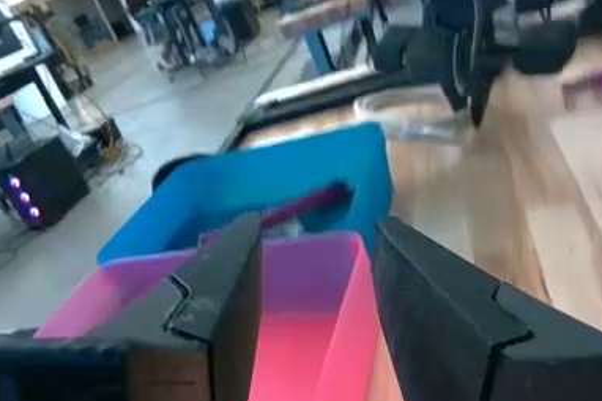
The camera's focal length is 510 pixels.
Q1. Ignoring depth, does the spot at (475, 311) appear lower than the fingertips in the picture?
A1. Yes.

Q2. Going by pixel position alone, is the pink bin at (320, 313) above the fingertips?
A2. No.

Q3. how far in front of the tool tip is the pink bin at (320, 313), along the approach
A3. About 22.1 cm, forward only.

